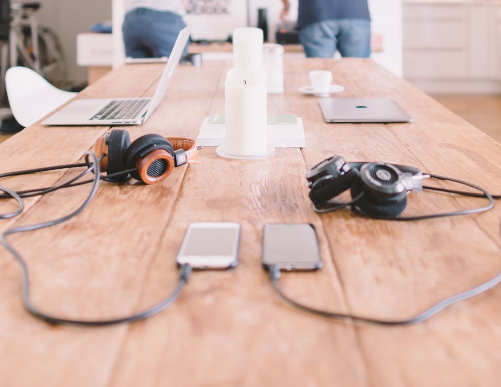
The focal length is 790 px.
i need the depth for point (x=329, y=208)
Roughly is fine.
110 cm
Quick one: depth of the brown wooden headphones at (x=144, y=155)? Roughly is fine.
117 cm
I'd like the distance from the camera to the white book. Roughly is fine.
144 cm
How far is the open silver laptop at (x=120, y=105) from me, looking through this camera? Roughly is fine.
176 cm
